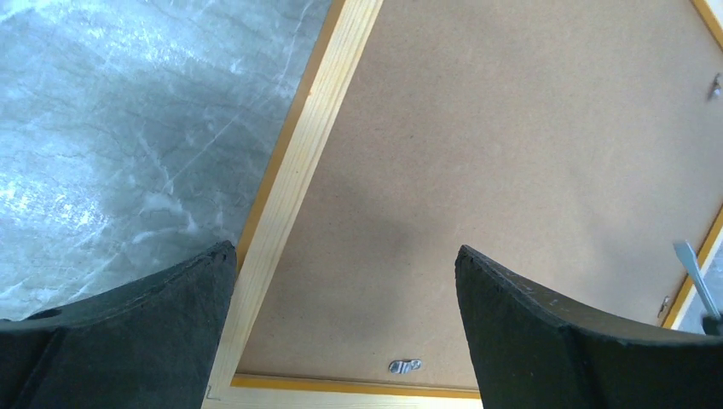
Is the board at <512, 170> nearer to the camera than the surface at <182, 336>, or the other way round?
=> the surface at <182, 336>
Please tell me the depth of the surface at <581, 47> as seen from the camera. I need it in inches.
=> 8.6 in
Measure how far the surface at <182, 336> and the board at <512, 170> are from each other. I need it in inches.
=> 7.5 in
